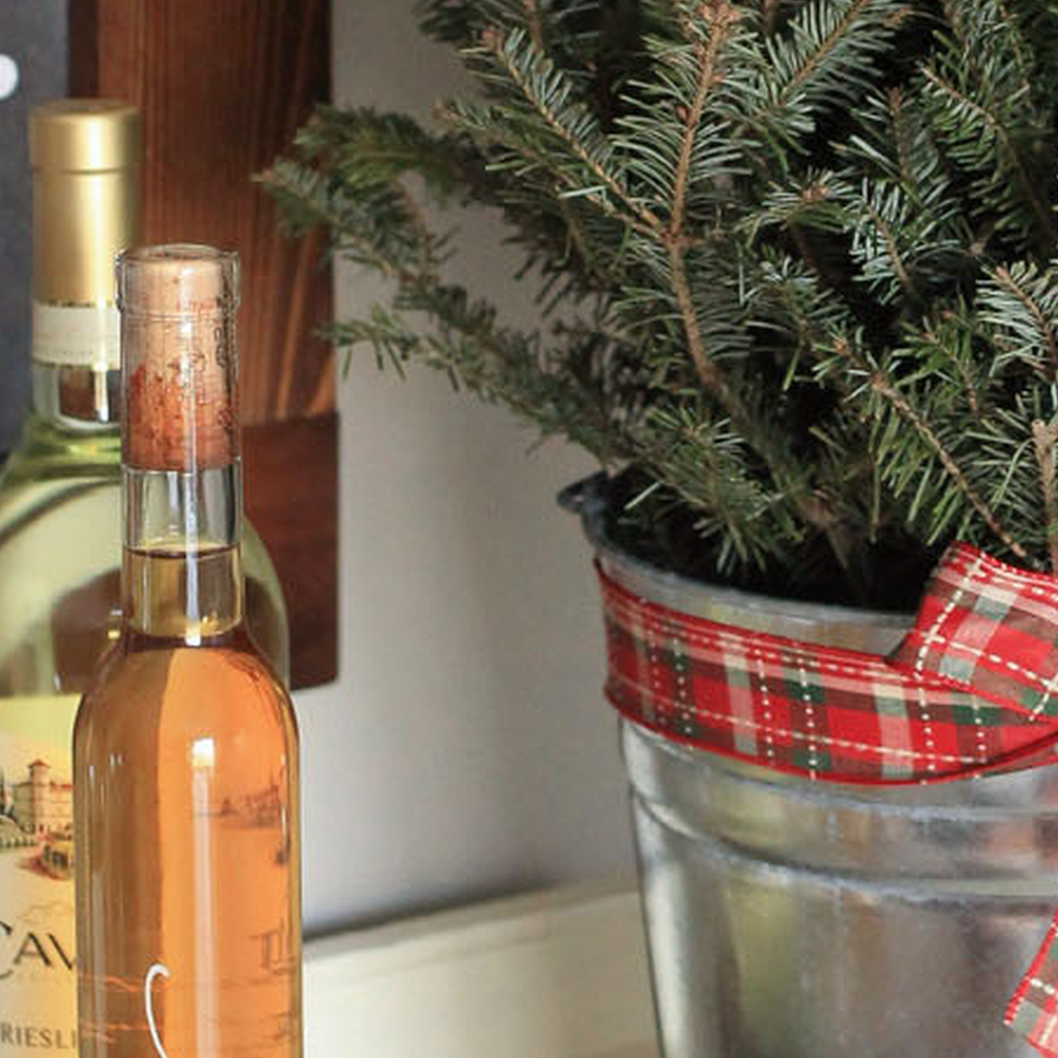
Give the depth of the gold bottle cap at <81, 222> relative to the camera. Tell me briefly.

About 121.6 centimeters from the camera.

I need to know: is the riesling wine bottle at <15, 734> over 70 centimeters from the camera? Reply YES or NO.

YES

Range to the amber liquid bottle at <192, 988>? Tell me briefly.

113.3 centimeters.

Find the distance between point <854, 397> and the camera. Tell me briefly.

About 117.9 centimeters.

